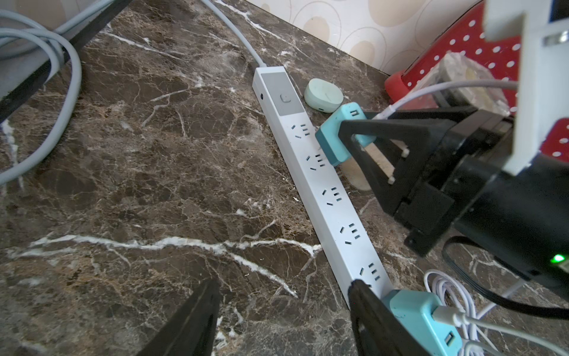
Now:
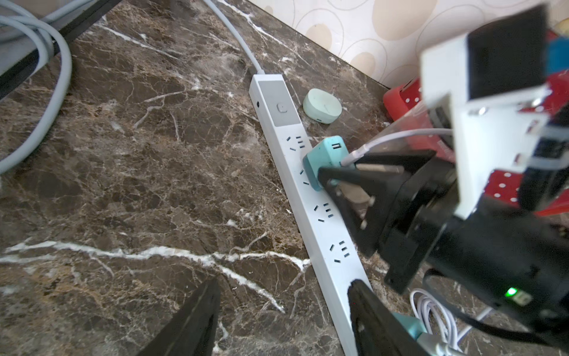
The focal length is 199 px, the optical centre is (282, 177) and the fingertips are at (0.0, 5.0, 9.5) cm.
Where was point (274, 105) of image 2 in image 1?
[277, 95]
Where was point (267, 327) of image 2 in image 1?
[281, 311]
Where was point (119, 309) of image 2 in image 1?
[137, 297]
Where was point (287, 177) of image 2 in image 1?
[294, 164]
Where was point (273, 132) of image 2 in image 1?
[278, 121]
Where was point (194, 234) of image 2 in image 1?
[204, 224]
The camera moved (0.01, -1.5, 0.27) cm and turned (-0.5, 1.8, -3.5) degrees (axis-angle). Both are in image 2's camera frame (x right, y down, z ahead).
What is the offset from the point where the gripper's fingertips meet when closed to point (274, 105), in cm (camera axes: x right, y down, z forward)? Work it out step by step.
In image 1: (277, 95)
Lens distortion: small, but non-square pixels can throw off triangulation
Depth by eye ≈ 25.2 cm
Right of the camera ≈ -1.0 cm
Down from the camera ≈ -8.5 cm
Offset = (right, down, depth) - fingertips = (-1.0, -8.5, 25.2) - (0.0, 5.0, 9.5) = (-1.0, -13.5, 15.7) cm
Would closing now pinch that exact spot? no
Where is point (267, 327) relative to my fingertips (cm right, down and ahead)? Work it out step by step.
In image 1: (281, 311)
Lens distortion: small, but non-square pixels can throw off triangulation
Depth by eye ≈ 19.2 cm
Right of the camera ≈ -1.4 cm
Down from the camera ≈ 13.5 cm
Offset = (right, down, depth) - fingertips = (-1.4, 13.5, 19.2) - (0.0, 5.0, 9.5) = (-1.4, 8.5, 9.7) cm
Would closing now pinch that exact spot? no
